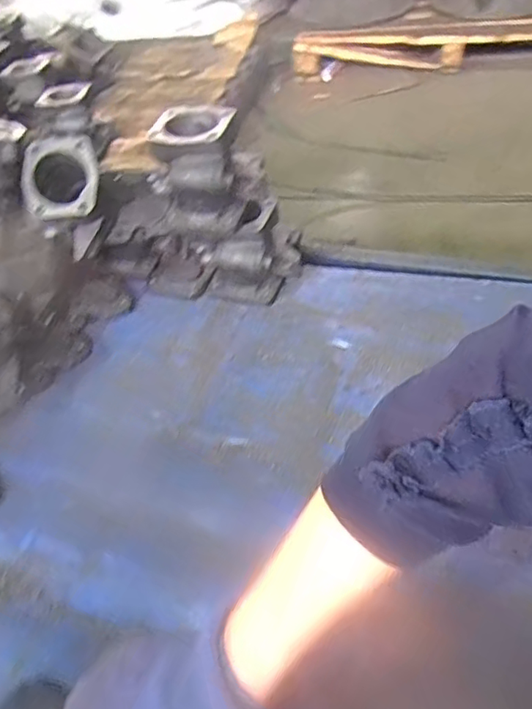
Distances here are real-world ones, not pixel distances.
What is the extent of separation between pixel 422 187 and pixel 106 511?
99.8 cm

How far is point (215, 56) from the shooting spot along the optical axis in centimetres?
158.2

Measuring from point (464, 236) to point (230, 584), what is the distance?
913mm

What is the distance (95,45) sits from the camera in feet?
4.878

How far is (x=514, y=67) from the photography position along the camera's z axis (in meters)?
1.538

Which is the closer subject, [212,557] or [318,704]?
[318,704]

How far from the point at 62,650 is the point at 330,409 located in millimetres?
386

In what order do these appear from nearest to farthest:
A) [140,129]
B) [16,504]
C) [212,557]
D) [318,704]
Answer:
[318,704] < [212,557] < [16,504] < [140,129]

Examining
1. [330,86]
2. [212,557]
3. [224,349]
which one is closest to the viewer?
[212,557]

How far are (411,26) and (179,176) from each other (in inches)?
47.56

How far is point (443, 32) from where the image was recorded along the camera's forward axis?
60.00 inches

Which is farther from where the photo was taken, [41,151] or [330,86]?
[330,86]

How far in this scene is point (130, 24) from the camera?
176.3cm

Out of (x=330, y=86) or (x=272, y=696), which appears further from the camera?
(x=330, y=86)

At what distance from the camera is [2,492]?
26.16 inches

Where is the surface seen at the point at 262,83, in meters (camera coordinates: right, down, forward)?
(-0.010, -0.864, 1.759)

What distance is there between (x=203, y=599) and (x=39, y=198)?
1.695 ft

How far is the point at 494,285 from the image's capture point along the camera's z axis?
0.807 meters

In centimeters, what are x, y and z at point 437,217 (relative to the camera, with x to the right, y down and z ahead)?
(36.8, -29.4, 118.4)

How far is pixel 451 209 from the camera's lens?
1176 mm

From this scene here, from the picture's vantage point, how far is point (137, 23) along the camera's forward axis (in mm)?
1762

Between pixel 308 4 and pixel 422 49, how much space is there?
1.341 ft

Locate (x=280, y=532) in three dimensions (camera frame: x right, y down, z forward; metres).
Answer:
(0.015, 0.187, 0.580)
